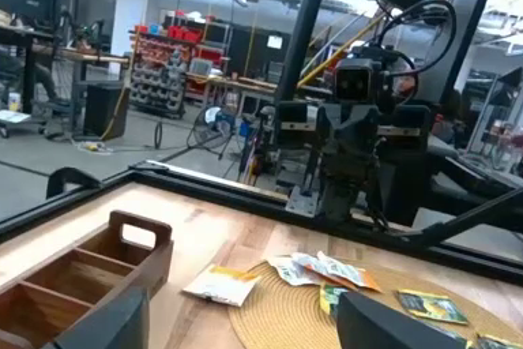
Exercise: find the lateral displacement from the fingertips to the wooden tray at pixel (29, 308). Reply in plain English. The lateral offset of the wooden tray from the gripper fingertips is 16.3 cm to the left.
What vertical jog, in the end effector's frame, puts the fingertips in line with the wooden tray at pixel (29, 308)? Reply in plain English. In the end effector's frame, the vertical correction needed to align with the wooden tray at pixel (29, 308) is 13.2 cm down.
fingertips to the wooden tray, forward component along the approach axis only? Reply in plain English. Moving straight along its axis, the tool tip reaches the level of the wooden tray after 22.8 cm.
